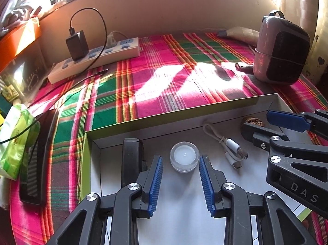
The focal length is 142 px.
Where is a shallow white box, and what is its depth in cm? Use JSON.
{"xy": [181, 114], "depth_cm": 14.1}
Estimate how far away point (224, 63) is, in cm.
27.1
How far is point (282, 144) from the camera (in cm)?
8.3
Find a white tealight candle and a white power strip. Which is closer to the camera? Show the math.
White tealight candle: pixel (184, 156), depth ≈ 12.6 cm
White power strip: pixel (93, 59), depth ≈ 24.8 cm
Comparison: 12.6 < 24.8
Answer: white tealight candle
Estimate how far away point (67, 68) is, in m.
0.237
